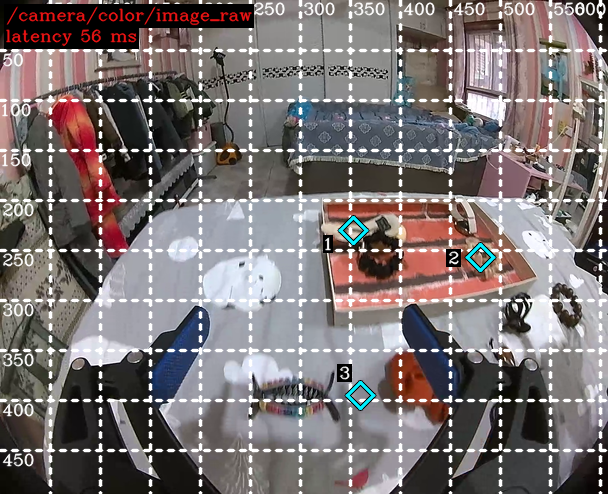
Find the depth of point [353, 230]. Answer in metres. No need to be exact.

approx. 0.34 m

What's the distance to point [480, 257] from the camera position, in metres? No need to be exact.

approx. 0.27 m

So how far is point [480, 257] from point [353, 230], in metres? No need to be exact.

approx. 0.20 m

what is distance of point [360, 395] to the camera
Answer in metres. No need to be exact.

approx. 0.18 m

